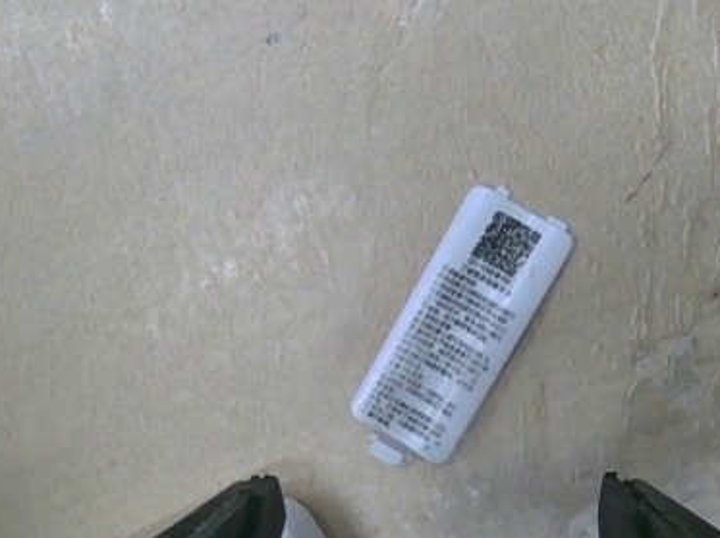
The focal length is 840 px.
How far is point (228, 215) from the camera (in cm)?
18.1
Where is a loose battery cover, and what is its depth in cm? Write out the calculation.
Pixel: (462, 324)
Endpoints: (392, 447), (526, 210)
Size in the image = √((526 - 392)² + (447 - 210)²) = 272 px
True size ≈ 5.7 cm
Distance from the camera = focal length · true size / size in the image = 840 · 5.7 / 272 = 17.6 cm
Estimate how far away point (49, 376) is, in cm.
19.6
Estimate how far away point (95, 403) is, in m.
0.20
